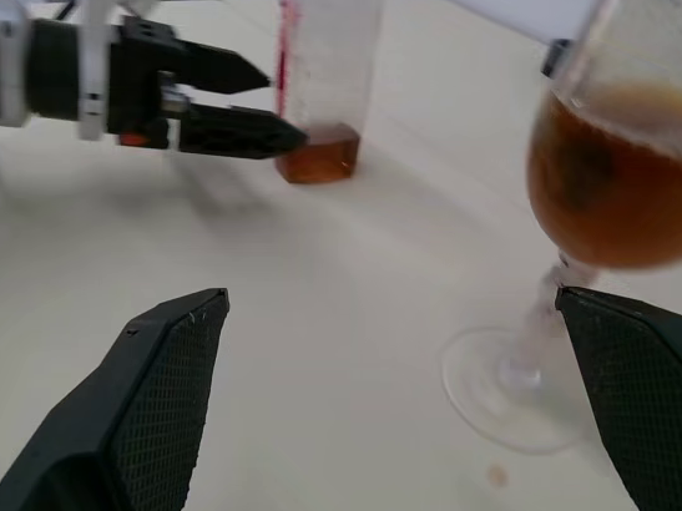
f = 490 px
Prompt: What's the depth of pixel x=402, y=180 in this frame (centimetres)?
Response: About 35.9 cm.

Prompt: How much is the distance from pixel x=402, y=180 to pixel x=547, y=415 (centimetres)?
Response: About 19.5 cm.

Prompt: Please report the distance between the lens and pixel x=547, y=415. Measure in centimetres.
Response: About 21.9 cm.

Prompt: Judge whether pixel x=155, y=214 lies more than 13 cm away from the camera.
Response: Yes.

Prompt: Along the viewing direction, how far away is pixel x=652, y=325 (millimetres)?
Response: About 74 mm.

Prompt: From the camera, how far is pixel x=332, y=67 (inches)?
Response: About 11.6 in.

